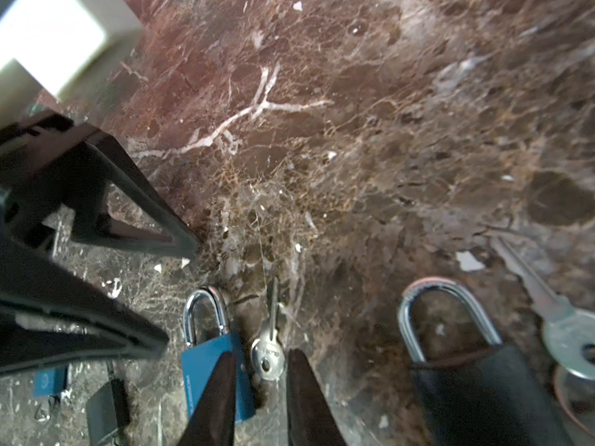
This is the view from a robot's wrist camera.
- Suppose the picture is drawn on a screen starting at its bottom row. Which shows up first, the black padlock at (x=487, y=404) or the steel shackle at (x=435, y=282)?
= the black padlock
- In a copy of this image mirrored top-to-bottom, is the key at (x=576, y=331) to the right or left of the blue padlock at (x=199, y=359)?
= right
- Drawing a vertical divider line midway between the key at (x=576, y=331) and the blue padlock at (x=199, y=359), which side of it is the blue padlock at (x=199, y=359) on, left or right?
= left
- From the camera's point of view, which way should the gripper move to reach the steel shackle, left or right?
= right
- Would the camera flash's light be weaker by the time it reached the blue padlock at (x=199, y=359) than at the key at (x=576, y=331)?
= yes
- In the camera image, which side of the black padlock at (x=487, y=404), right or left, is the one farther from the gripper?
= right
